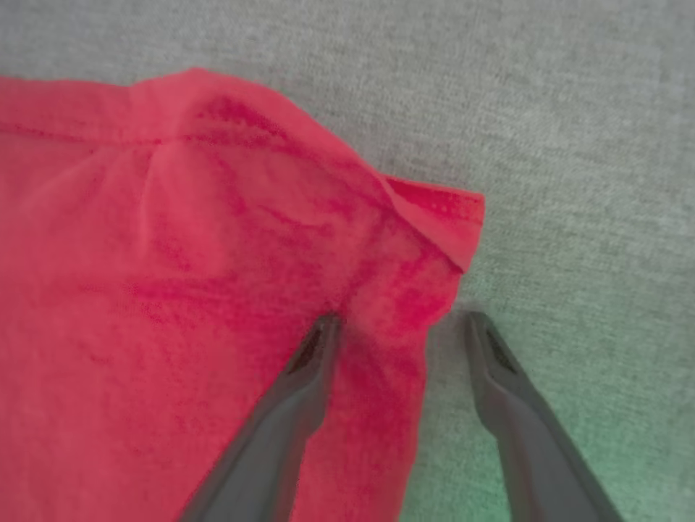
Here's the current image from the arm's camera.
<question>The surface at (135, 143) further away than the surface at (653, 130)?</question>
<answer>Yes</answer>
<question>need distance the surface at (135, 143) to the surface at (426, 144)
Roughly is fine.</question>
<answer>0.09 m</answer>
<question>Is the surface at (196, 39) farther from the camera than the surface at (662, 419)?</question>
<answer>Yes</answer>
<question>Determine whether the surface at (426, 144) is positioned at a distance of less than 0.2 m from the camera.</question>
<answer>Yes</answer>
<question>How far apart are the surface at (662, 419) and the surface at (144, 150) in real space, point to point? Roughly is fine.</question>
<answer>0.17 m</answer>
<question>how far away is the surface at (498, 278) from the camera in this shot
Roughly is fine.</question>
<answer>0.09 m</answer>
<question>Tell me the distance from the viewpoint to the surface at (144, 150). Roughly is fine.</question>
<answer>0.11 m</answer>
